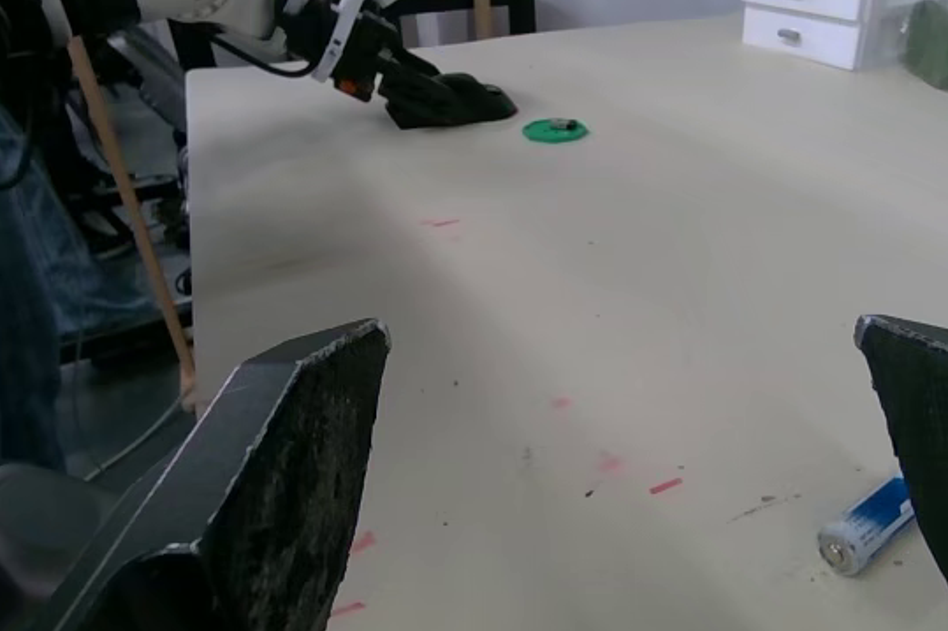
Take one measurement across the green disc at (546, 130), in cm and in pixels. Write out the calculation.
Physical size ≈ 5.0 cm
Edges: (525, 133), (586, 127)
Size in the image = √((586 - 525)² + (133 - 127)²) = 61 px
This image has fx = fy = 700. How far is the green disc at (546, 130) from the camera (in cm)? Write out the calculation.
Distance = focal length · physical size / size in the image = 700 · 5.0 / 61 = 57.4 cm
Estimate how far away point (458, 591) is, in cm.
19.1
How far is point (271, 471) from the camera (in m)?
0.064
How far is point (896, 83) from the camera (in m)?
0.698
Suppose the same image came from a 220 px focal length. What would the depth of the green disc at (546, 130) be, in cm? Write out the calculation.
Distance = focal length · physical size / size in the image = 220 · 5.0 / 61 = 18.0 cm
